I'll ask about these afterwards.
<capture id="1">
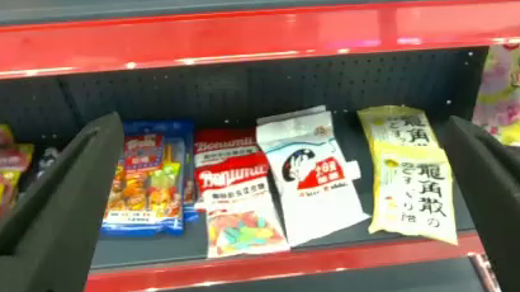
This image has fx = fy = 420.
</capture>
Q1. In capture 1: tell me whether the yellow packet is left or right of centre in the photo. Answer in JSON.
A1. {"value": "right"}

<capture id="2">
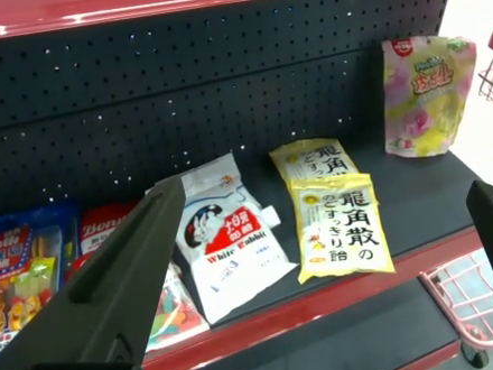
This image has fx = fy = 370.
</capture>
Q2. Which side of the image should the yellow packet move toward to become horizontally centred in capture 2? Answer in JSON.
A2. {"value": "left"}

